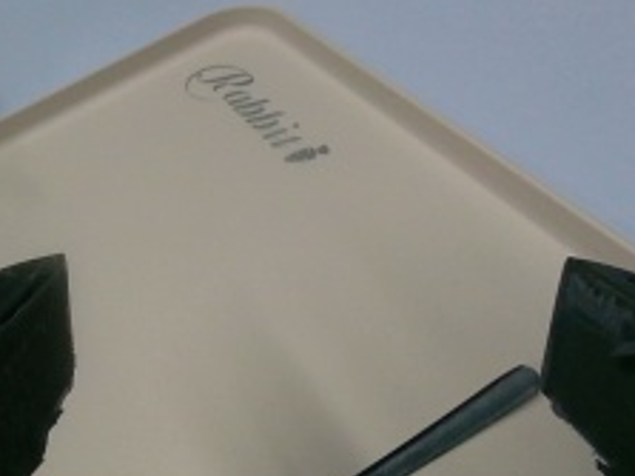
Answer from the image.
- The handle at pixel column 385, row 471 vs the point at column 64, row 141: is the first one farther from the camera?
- Nope
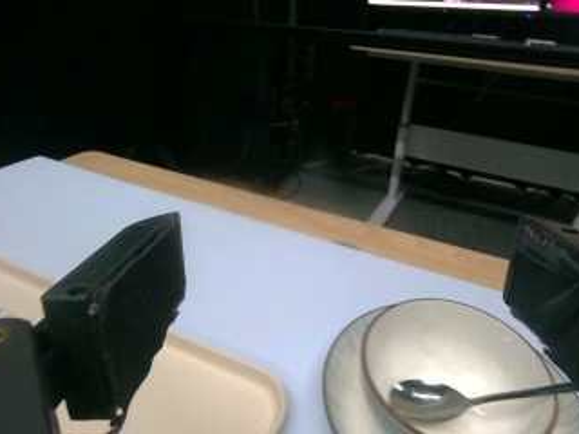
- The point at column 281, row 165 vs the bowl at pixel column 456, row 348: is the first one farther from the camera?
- Yep
